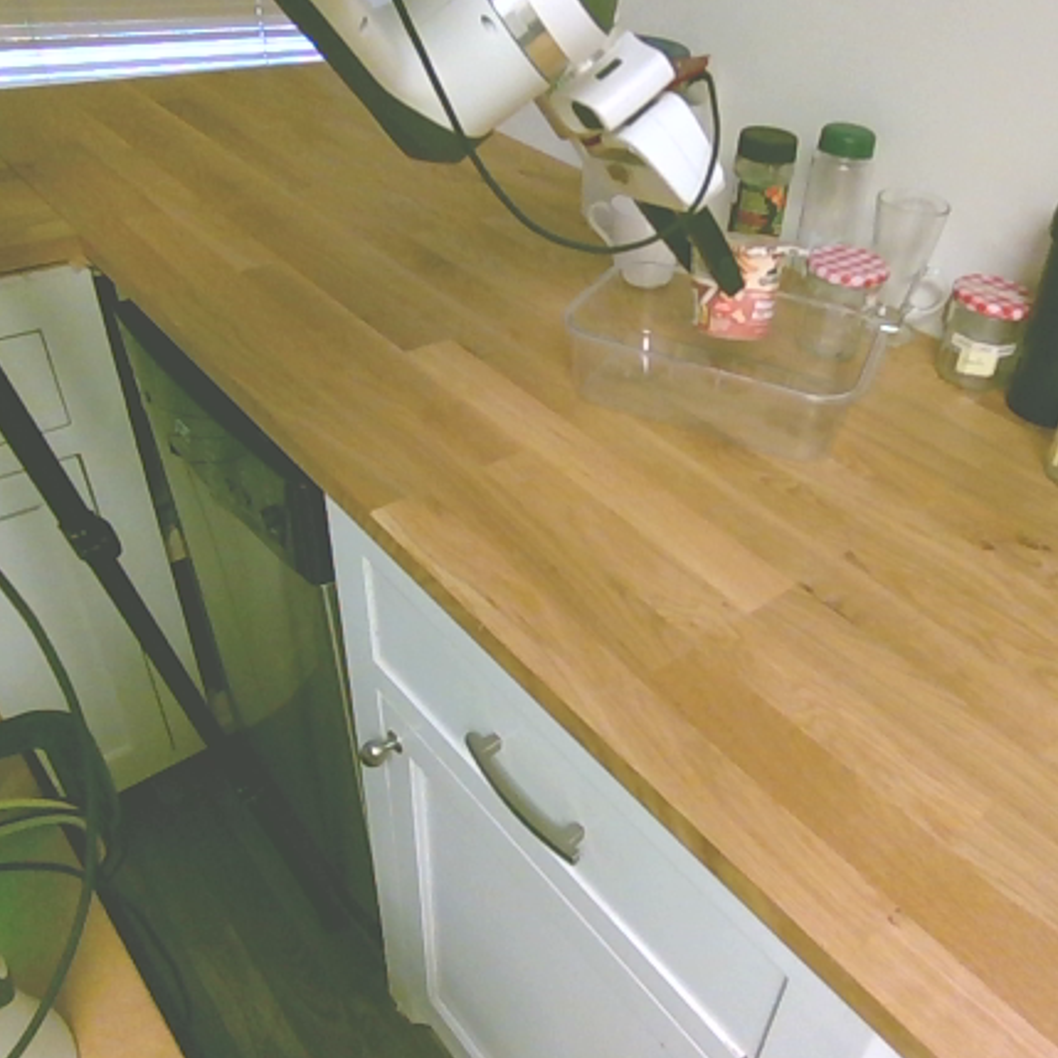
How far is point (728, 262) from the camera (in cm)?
78.8
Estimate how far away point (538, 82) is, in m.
0.62
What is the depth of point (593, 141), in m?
0.73
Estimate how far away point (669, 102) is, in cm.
66.9
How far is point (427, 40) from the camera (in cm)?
58.6
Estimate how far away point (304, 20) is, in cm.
50.5
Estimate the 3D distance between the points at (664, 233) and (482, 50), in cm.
26.7
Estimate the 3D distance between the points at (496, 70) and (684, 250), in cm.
27.3
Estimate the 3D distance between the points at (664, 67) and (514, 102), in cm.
11.2
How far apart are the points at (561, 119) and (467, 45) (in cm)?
13.4
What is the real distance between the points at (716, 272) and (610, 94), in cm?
17.6
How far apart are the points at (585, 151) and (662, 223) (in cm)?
8.8
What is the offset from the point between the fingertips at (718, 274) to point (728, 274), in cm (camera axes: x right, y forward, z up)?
0.6, -3.5, -0.8
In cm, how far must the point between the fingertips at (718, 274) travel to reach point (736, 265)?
3.8
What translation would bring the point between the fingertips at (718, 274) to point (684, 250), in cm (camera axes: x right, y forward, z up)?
-2.9, 0.8, 2.3
